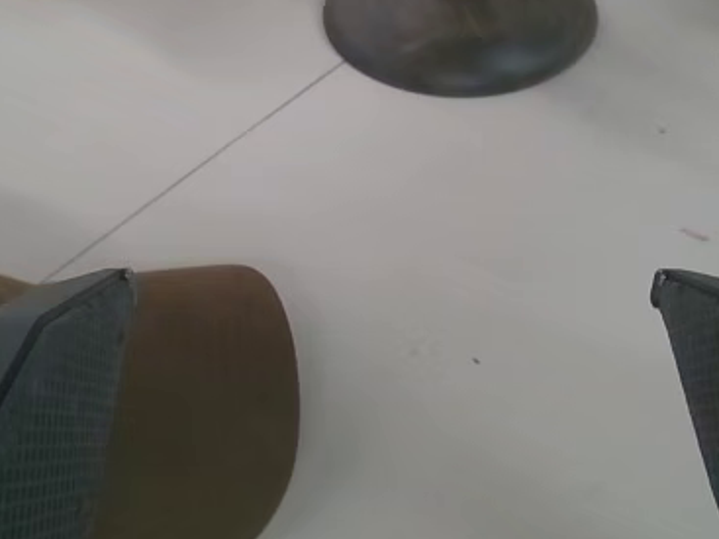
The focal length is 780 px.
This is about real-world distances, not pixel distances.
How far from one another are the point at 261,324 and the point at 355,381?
4.2cm

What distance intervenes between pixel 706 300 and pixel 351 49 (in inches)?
13.46

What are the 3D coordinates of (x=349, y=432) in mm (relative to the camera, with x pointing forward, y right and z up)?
(280, -4, -58)

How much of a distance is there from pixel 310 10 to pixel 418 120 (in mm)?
113

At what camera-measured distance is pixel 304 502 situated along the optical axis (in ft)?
0.870

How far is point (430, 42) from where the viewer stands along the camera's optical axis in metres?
0.402

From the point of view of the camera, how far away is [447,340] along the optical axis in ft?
0.987

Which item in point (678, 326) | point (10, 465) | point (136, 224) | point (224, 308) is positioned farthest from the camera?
point (136, 224)

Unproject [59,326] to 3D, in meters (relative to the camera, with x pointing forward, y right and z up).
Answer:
(0.077, -0.030, -0.006)

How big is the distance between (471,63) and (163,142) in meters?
0.161

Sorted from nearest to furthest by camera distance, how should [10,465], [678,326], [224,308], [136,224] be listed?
[10,465] < [678,326] < [224,308] < [136,224]

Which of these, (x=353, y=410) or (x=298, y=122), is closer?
(x=353, y=410)

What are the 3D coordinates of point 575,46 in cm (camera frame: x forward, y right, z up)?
(40.7, 11.3, 11.8)

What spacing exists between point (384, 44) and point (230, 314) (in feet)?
0.636

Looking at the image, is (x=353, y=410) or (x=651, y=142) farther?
(x=651, y=142)

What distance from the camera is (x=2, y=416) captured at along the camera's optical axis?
0.213ft

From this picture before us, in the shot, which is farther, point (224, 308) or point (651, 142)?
point (651, 142)

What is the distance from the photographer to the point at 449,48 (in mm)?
399

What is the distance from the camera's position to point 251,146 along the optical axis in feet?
1.239

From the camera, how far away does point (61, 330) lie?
0.078 meters

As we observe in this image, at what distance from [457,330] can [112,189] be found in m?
0.178

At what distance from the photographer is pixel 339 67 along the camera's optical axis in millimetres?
411

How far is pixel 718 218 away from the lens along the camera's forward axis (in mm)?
335
